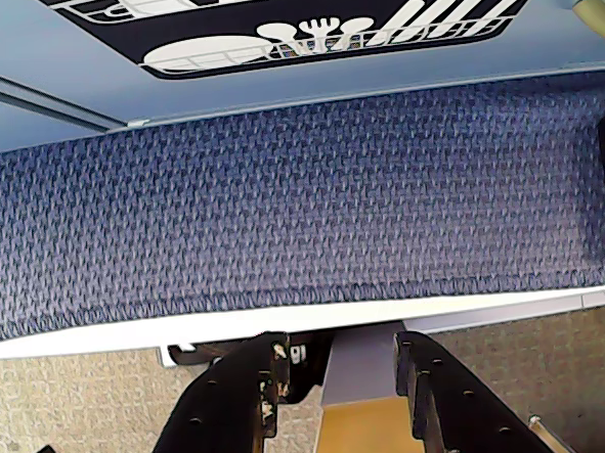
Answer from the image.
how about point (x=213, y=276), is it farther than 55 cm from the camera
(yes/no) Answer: no
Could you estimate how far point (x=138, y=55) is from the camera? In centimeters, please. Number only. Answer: 21.0
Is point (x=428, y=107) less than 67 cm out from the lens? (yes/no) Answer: yes
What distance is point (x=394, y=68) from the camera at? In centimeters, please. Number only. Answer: 26.3
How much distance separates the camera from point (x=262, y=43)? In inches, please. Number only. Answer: 8.4
